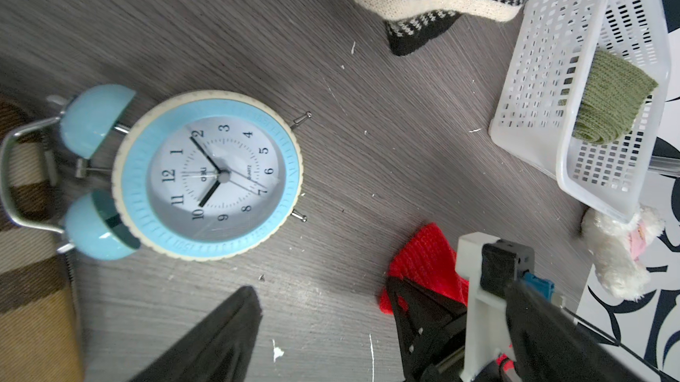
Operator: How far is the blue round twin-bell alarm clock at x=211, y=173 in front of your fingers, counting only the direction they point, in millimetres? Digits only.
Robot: 56
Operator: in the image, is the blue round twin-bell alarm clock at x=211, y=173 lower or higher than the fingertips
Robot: higher
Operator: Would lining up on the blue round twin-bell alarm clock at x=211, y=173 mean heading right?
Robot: nope
